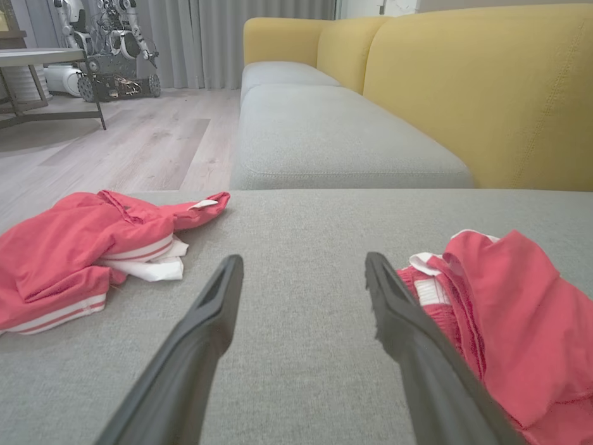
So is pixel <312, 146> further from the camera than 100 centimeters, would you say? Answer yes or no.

no

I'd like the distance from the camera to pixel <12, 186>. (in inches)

51.1 inches

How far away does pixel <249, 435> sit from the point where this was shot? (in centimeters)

18.8 centimeters

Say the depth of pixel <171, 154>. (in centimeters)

168.9 centimeters

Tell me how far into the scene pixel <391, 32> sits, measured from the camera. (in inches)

50.6 inches

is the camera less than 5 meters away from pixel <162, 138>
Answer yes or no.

yes

